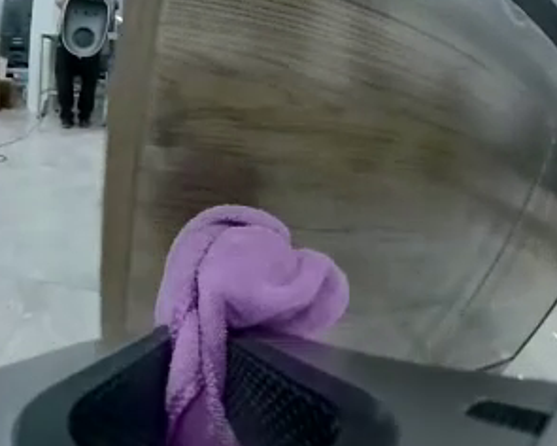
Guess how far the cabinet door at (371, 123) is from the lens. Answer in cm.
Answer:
about 17 centimetres
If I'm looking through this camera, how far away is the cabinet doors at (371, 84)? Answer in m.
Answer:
about 0.15 metres
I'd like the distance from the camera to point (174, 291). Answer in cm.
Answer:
about 10 centimetres
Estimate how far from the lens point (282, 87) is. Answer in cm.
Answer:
about 14 centimetres
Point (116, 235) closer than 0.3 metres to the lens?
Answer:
yes
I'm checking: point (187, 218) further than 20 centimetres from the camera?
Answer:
no
